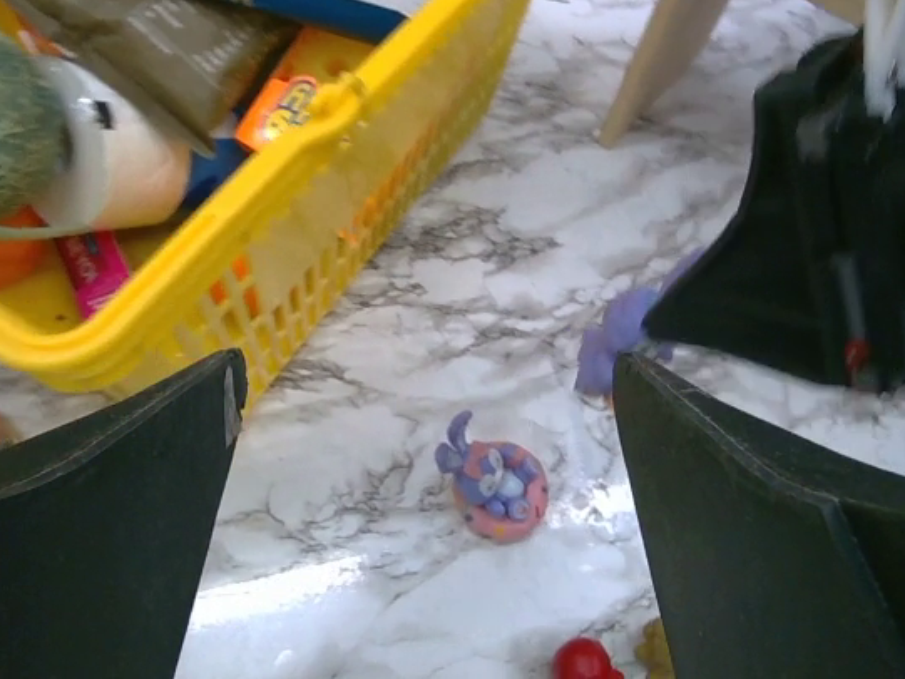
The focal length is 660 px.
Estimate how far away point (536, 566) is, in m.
0.413
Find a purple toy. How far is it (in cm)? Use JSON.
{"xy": [501, 482], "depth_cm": 39.9}
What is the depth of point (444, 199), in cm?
55.1
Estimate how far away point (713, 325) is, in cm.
24.4
